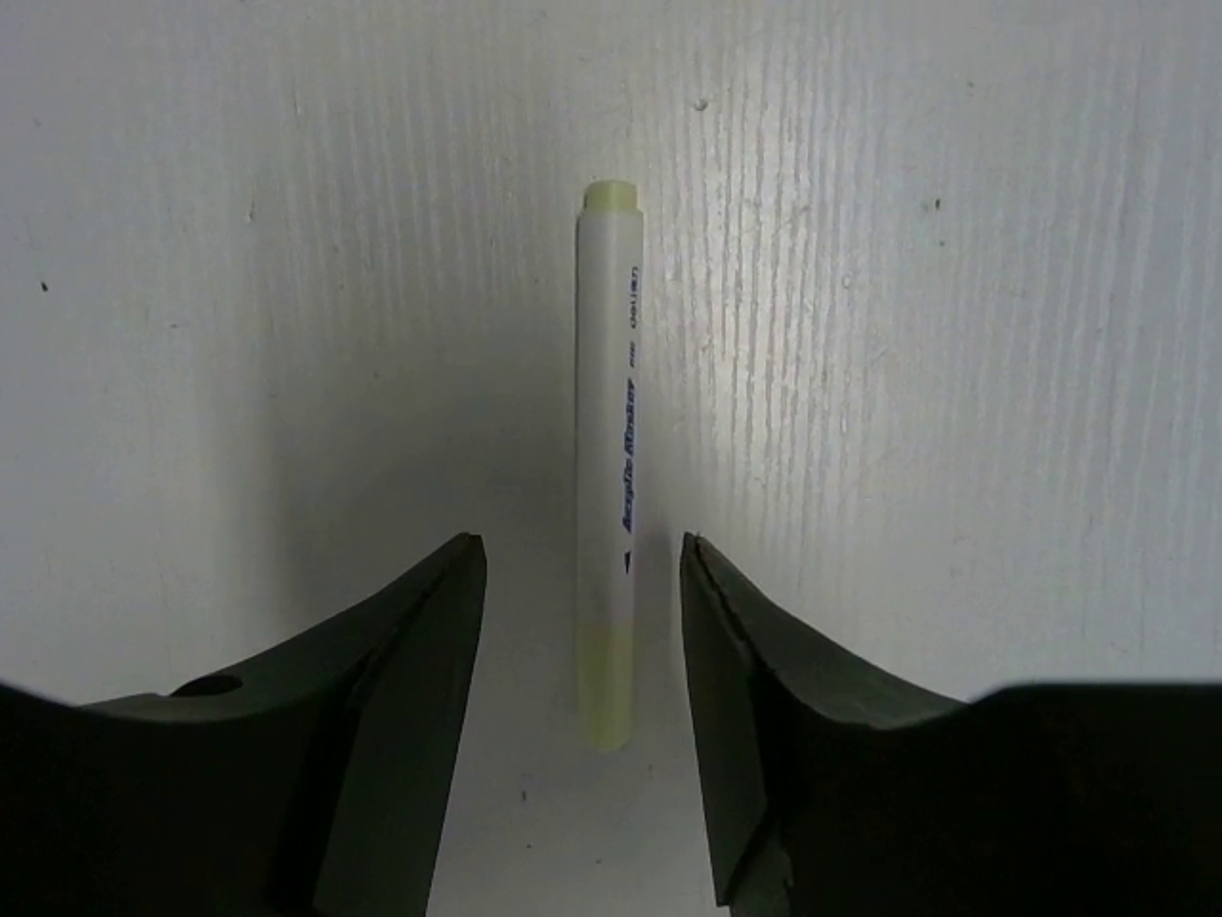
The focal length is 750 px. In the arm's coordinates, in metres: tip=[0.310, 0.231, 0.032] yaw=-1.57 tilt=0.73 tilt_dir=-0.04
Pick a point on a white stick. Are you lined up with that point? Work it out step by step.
White stick: at (613, 224)
Going straight down, the gripper lands at: (580, 531)
Offset right in the picture ≈ 0.006 m
Offset up in the picture ≈ 0.066 m
Picture right, in the arm's axes = (cos(yaw), sin(yaw)) = (cos(-1.57), sin(-1.57)) = (0.001, -1.000)
Picture up, in the arm's axes = (-sin(yaw), cos(yaw)) = (1.000, 0.001)
Move = offset right * picture right + offset up * picture up = 0.006 * (0.001, -1.000) + 0.066 * (1.000, 0.001) = (0.066, -0.006) m
Goal = tip + move = (0.310, 0.231) + (0.066, -0.006) = (0.376, 0.225) m
Length of the move = sqrt(0.066^2 + (-0.006)^2) = 0.066 m
Lined up (within 0.02 m)? 0.066 >= 0.02, so no
